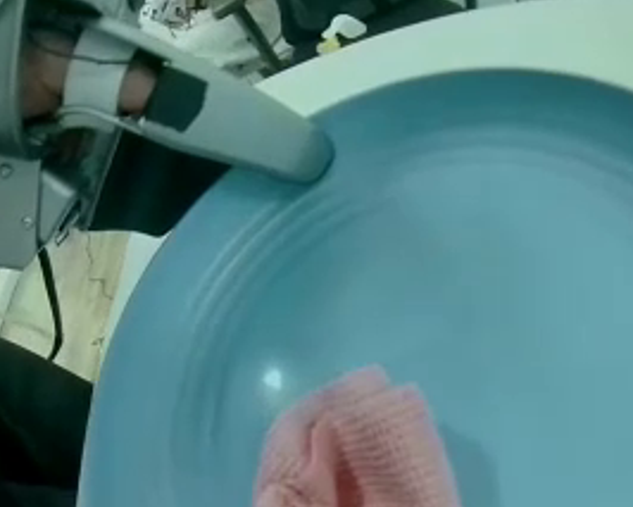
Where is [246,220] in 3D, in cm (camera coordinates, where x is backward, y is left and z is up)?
(-16.7, 3.2, 1.6)

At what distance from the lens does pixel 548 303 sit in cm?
12.1

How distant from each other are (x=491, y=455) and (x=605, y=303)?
7.0 cm

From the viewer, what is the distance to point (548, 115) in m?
0.139

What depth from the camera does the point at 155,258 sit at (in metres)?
0.155

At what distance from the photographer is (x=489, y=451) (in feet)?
0.331

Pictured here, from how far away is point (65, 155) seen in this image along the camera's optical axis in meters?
0.149

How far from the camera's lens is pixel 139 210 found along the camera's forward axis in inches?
7.09

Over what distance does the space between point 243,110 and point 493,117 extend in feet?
0.339

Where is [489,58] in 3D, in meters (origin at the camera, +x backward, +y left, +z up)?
(-0.214, -0.105, 0.126)

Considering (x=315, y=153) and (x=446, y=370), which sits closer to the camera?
(x=446, y=370)

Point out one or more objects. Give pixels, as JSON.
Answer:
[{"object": "pink cloth", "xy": [355, 470]}]

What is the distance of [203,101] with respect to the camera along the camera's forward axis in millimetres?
132

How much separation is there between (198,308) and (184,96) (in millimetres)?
87

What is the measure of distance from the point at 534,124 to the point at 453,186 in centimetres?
4.3

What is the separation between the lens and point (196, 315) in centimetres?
15.5

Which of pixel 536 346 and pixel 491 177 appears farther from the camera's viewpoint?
pixel 491 177
